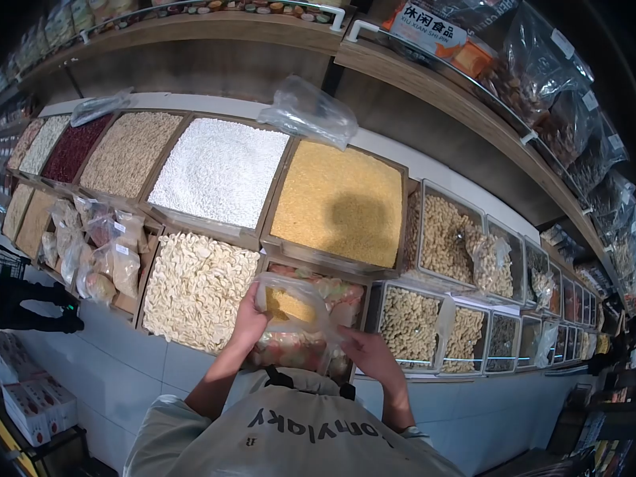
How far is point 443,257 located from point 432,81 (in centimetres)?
54.5

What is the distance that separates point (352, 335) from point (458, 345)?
69.8 cm

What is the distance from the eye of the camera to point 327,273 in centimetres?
72.1

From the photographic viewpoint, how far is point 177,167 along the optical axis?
0.561 meters

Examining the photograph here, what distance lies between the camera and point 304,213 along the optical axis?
0.549 meters

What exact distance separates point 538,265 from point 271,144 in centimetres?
125.3

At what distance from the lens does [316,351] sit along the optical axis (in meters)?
0.660

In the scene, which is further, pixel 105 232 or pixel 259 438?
pixel 105 232

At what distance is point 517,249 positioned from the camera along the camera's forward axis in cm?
80.9

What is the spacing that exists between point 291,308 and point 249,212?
0.250m

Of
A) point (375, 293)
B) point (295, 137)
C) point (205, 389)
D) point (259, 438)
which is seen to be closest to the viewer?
point (259, 438)

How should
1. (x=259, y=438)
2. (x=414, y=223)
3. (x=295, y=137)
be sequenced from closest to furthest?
1. (x=259, y=438)
2. (x=295, y=137)
3. (x=414, y=223)

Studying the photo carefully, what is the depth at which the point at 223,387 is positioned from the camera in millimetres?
388

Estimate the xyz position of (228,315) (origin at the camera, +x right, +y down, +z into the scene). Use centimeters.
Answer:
(-25.2, 21.1, 62.4)

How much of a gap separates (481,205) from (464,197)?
0.306 feet

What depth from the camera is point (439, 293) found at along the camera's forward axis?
2.608 ft

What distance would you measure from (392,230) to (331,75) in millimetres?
469

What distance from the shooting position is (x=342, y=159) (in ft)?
1.975

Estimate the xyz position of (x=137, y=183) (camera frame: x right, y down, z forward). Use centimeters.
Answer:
(-49.4, -16.0, 51.9)

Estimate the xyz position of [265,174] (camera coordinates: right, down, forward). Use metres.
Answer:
(-0.139, -0.169, 0.617)

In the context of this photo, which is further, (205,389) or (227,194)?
(227,194)

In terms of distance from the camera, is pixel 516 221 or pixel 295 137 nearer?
pixel 295 137

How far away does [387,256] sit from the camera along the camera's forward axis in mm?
577
